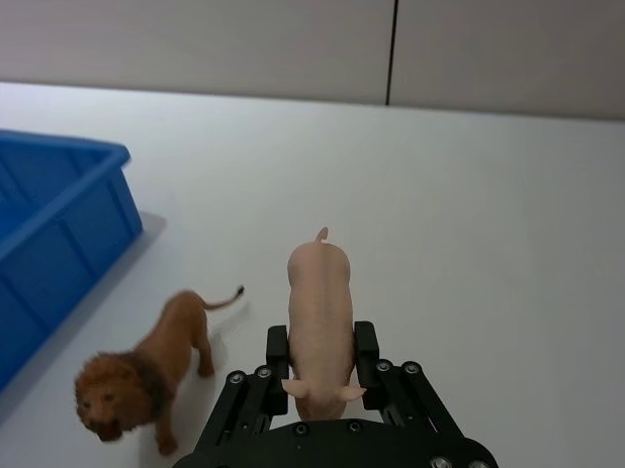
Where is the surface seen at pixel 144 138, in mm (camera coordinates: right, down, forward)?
(-190, -107, 446)

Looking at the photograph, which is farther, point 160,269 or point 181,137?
point 181,137

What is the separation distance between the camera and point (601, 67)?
15.98 inches

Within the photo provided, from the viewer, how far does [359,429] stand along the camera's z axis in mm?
109

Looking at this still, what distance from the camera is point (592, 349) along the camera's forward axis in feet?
0.771

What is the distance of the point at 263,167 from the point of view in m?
0.395

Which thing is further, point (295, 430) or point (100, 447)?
point (100, 447)

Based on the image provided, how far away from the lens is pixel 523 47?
1.348ft

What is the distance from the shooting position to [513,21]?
1.306ft

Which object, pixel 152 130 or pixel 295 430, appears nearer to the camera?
pixel 295 430

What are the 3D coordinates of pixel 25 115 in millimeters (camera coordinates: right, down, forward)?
(-365, -151, 499)

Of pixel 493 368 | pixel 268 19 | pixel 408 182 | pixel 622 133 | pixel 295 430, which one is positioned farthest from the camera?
pixel 268 19

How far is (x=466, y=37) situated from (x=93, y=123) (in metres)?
0.438

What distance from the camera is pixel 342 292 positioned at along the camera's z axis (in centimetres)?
16.8

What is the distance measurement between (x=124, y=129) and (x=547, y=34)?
0.467m

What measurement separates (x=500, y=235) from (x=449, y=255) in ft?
0.157

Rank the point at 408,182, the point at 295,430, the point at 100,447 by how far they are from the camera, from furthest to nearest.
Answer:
the point at 408,182
the point at 100,447
the point at 295,430

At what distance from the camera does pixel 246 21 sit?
18.11 inches

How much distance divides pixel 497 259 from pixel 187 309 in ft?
0.720

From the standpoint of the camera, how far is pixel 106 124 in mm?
473

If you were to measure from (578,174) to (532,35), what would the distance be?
154mm

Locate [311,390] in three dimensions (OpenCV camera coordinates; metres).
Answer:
(0.000, 0.058, 0.146)

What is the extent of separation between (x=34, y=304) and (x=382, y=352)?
0.689 feet
